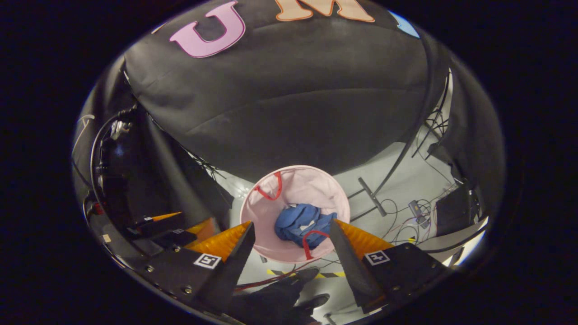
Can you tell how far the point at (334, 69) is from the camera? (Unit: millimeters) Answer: 371 mm.
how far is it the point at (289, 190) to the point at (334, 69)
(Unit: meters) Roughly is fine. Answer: 0.57 m.
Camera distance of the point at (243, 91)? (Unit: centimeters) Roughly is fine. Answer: 45 cm.
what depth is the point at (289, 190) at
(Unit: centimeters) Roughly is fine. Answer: 61 cm.
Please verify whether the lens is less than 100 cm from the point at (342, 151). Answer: Yes.
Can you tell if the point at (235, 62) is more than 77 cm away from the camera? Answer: No.
